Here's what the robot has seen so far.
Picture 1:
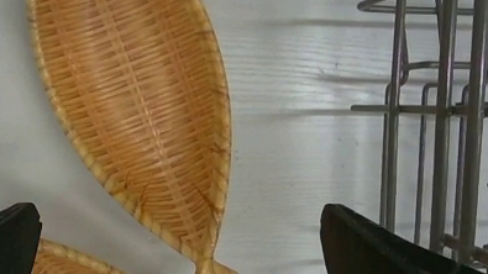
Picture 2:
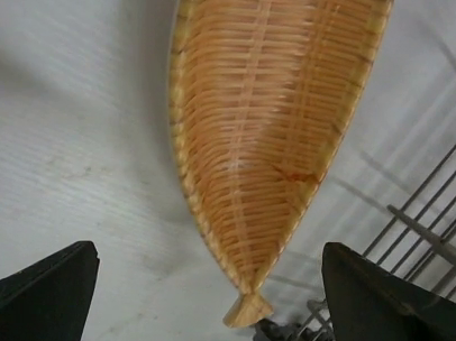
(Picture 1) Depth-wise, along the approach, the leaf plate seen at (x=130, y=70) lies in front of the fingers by 161 mm.
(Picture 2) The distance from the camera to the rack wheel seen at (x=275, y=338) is 342 mm.
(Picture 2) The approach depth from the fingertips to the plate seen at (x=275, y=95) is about 103 mm.
